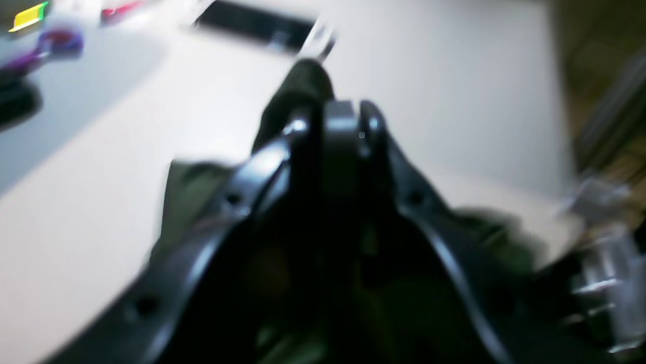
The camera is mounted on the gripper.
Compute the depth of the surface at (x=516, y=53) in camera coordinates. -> That's 79.9 cm.
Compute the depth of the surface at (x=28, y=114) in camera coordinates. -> That's 49.5 cm.
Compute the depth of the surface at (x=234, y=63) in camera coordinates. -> That's 63.2 cm.
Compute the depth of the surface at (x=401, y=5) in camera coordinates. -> That's 88.2 cm.
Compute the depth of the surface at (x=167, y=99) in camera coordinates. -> That's 55.0 cm.
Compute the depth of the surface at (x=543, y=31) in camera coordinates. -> That's 89.6 cm.
